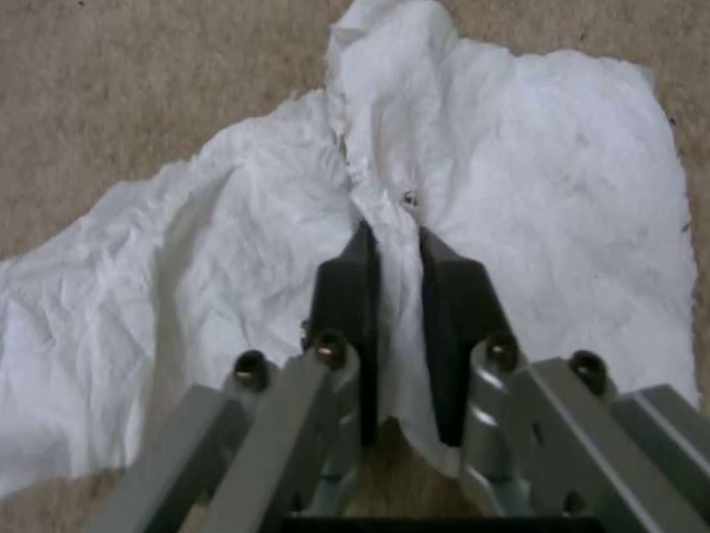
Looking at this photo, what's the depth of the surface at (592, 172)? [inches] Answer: 5.3 inches
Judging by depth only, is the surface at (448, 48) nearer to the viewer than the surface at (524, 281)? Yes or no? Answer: No
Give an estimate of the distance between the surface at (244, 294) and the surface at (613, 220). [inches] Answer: 4.9 inches
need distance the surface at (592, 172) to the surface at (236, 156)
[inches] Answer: 5.0 inches
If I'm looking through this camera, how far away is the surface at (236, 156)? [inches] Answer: 5.6 inches
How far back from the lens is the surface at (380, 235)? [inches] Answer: 4.9 inches
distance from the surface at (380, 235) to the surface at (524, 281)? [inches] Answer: 1.9 inches
